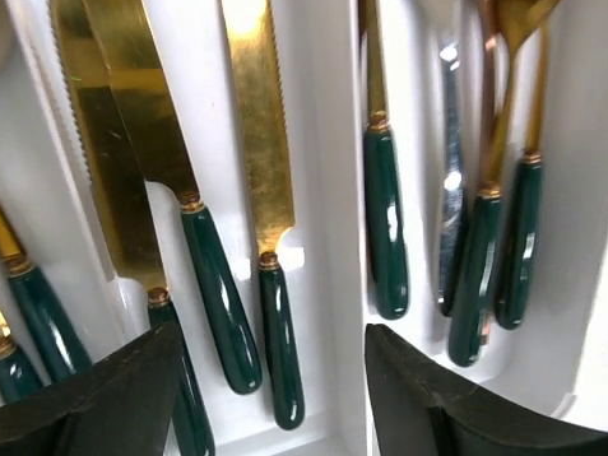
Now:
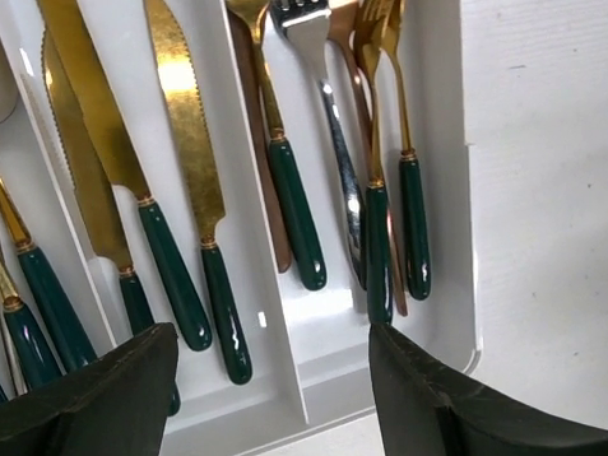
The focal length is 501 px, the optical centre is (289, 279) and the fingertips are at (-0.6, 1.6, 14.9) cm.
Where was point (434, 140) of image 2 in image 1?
[564, 137]
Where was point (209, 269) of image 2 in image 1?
[267, 295]
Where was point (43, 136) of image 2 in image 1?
[51, 107]
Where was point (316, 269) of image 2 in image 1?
[400, 291]
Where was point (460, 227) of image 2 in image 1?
[585, 252]
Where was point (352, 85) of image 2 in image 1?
[483, 57]
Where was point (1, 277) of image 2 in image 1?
out of view
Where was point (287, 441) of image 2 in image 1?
out of view
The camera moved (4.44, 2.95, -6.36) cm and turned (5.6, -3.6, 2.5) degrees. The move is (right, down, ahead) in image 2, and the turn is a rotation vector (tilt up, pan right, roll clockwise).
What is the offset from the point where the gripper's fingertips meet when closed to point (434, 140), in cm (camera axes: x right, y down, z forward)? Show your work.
Match in image 1: (564, 137)
Lens distortion: small
Corrected for the turn = (564, 137) rotated by (-5.6, 3.6, -2.5) degrees = (594, 172)
Disparity in x = 594 - 434 = 160 px
Pixels from centre = 594 - 289 = 305 px
Depth = (focal length * move right - pixels from centre * move ahead) / disparity = (501 * 4.44 - 305 * (-6.36)) / 160 = (2224.44 - (-1939.8)) / 160 = 4164.24 / 160 = 26.0 cm
Right of the camera = (x - centre x) * depth / focal length = (434 - 289) * 26.0 / 501 = 7.5 cm
Down from the camera = (y - centre y) * depth / focal length = (140 - 279) * 26.0 / 501 = -7.2 cm
Offset = (right, down, depth) - fingertips = (7.5, -7.2, 26.0) - (-0.6, 1.6, 14.9) = (8.1, -8.8, 11.1) cm
Is that point where the fingertips would close? no
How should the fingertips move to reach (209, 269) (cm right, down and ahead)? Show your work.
Match in image 1: (267, 295)
Lens distortion: small
Corrected for the turn = (267, 295) rotated by (-5.6, 3.6, -2.5) degrees = (300, 345)
Disparity in x = 300 - 209 = 91 px
Pixels from centre = 300 - 289 = 11 px
Depth = (focal length * move right - pixels from centre * move ahead) / disparity = (501 * 4.44 - 11 * (-6.36)) / 91 = (2224.44 - (-69.96)) / 91 = 2294.4 / 91 = 25.2 cm
Right of the camera = (x - centre x) * depth / focal length = (209 - 289) * 25.2 / 501 = -4.0 cm
Down from the camera = (y - centre y) * depth / focal length = (269 - 279) * 25.2 / 501 = -0.5 cm
Offset = (right, down, depth) - fingertips = (-4.0, -0.5, 25.2) - (-0.6, 1.6, 14.9) = (-3.4, -2.1, 10.3) cm
Is that point where the fingertips would close? no
